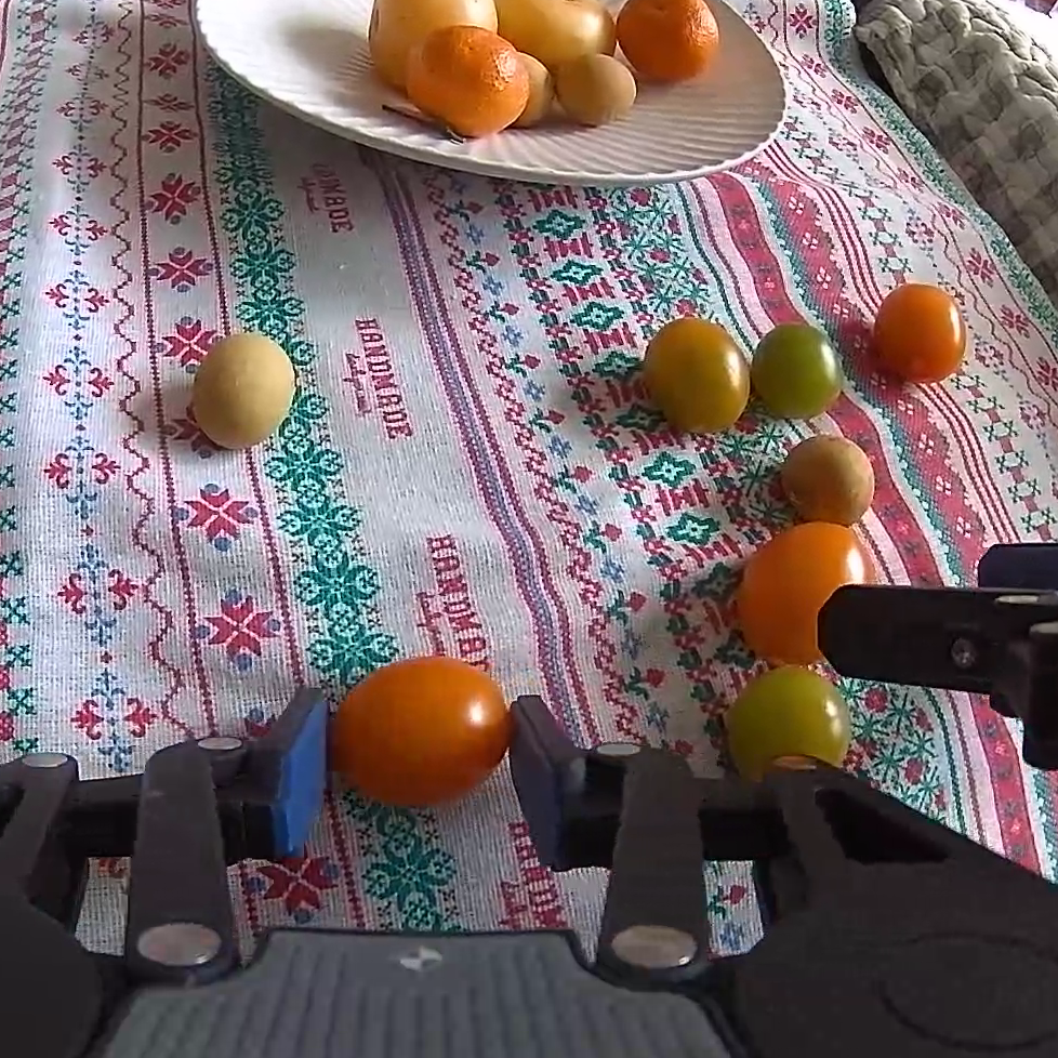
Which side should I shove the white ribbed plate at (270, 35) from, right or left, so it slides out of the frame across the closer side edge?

right

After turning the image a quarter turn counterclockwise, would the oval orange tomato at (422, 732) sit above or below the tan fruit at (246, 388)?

above

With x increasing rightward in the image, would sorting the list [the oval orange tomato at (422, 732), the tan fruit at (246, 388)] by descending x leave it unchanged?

yes

